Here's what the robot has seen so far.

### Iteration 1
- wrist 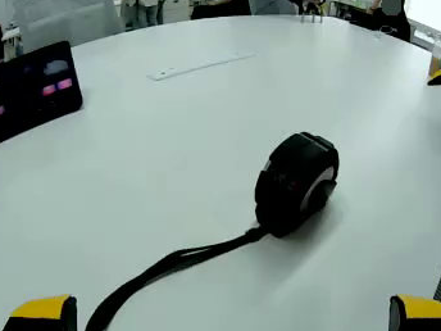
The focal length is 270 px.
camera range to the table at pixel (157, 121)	42 cm
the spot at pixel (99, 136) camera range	38 cm
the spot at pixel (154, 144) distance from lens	37 cm
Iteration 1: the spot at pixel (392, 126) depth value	44 cm
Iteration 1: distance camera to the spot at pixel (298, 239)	25 cm

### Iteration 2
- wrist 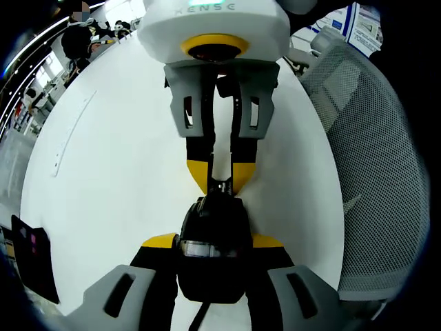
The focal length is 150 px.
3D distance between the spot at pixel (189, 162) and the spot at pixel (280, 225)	12 cm
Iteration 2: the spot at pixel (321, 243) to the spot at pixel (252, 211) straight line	11 cm

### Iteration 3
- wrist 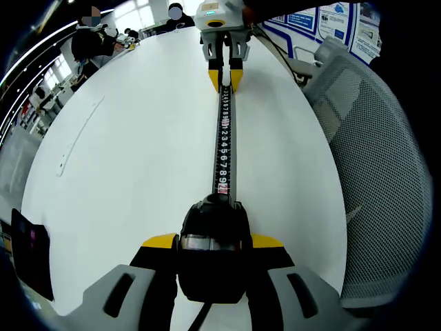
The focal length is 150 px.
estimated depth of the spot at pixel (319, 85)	22 cm
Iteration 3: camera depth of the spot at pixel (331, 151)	21 cm
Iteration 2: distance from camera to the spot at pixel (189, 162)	14 cm
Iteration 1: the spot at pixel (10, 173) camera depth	32 cm
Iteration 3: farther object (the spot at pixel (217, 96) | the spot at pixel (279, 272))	The spot at pixel (217, 96)
